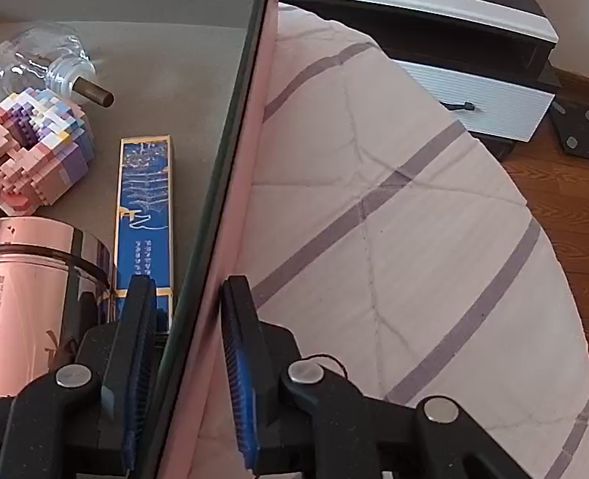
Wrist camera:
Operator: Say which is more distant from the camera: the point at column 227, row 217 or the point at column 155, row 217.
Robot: The point at column 155, row 217.
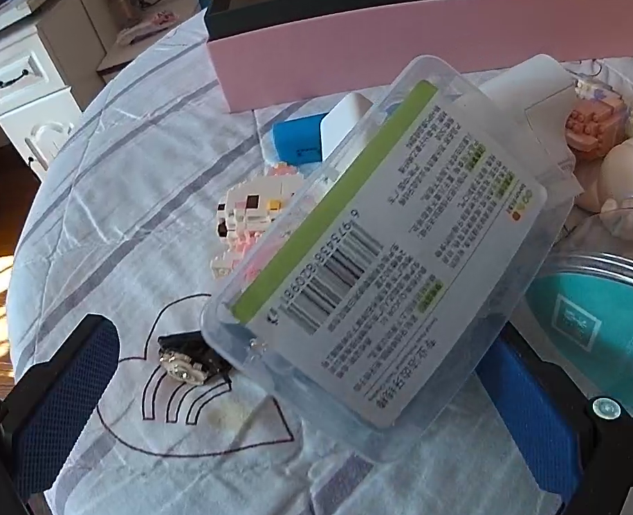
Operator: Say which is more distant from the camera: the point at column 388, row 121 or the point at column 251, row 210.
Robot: The point at column 251, row 210.
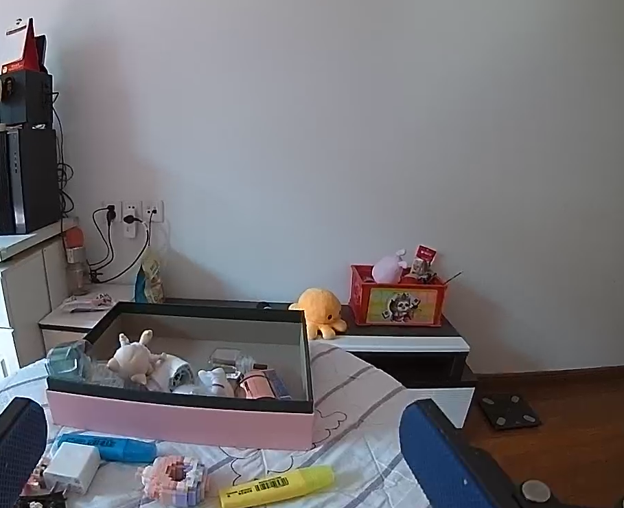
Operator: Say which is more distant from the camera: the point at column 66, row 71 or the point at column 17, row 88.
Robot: The point at column 66, row 71.
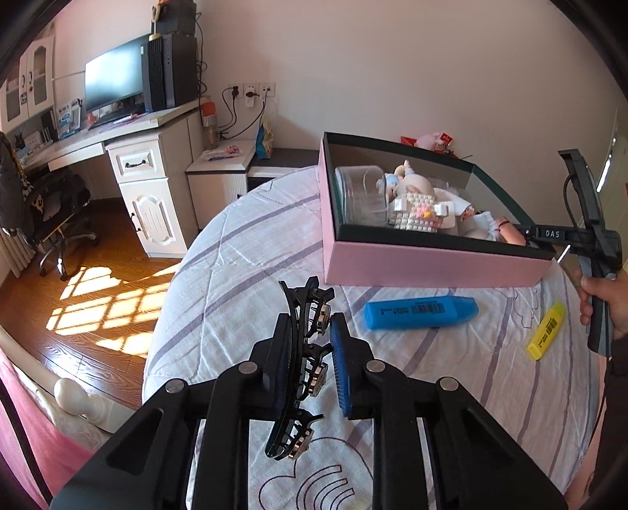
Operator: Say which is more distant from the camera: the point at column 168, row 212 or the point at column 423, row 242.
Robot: The point at column 168, row 212.
